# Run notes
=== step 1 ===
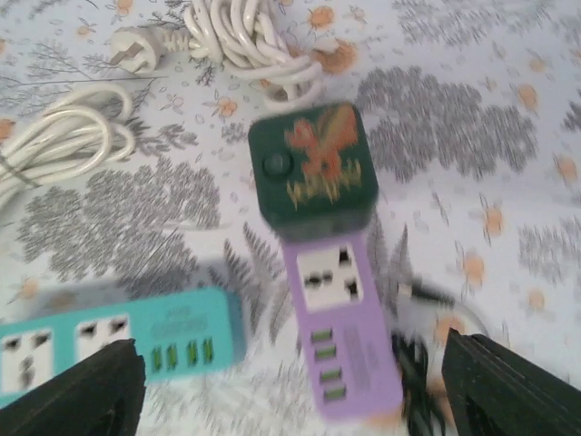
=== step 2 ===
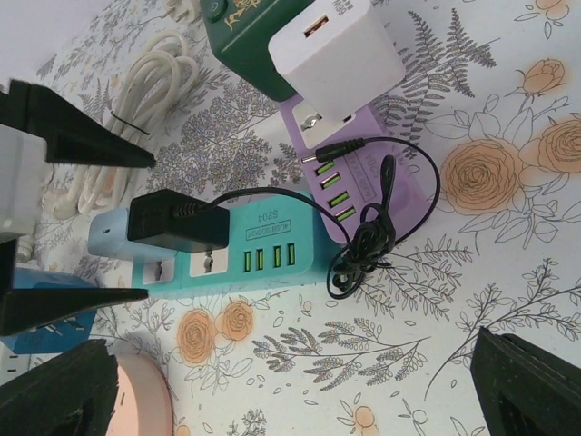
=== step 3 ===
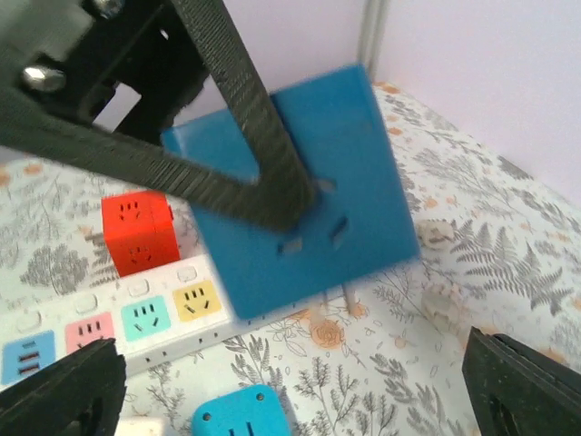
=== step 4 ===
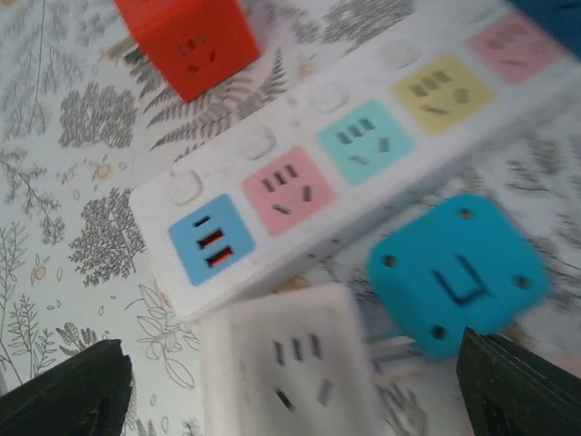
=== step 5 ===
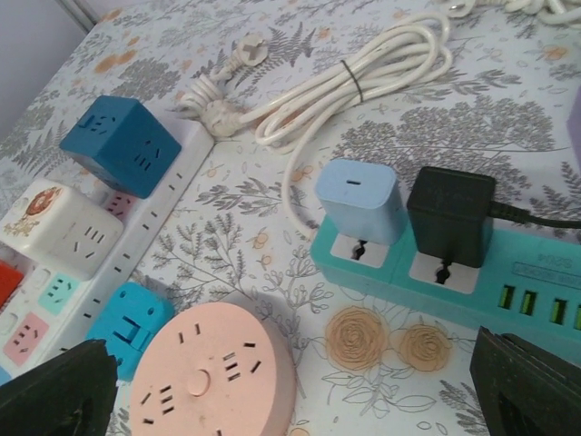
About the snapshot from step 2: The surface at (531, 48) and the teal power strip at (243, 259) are 19.2 cm apart.
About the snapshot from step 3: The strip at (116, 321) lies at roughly 30.8 cm from the camera.
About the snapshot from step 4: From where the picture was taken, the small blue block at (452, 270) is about 16.5 cm away.
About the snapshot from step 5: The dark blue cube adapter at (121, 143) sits 30.2 cm from the camera.
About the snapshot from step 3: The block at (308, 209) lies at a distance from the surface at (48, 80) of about 6.5 cm.
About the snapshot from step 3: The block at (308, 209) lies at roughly 10.3 cm from the camera.
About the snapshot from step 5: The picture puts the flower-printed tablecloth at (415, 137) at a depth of 29.9 cm.
